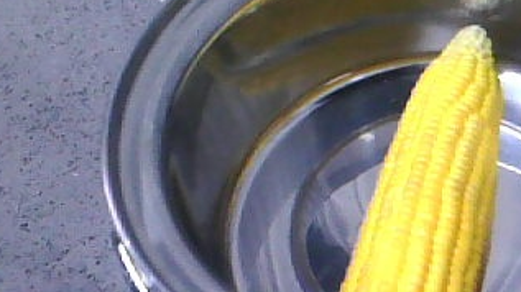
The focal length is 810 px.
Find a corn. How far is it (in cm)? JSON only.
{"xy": [410, 291], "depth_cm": 28.8}
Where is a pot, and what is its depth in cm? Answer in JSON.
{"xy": [270, 74], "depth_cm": 36.8}
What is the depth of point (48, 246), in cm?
43.7
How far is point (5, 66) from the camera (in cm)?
52.3
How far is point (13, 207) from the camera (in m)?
0.456
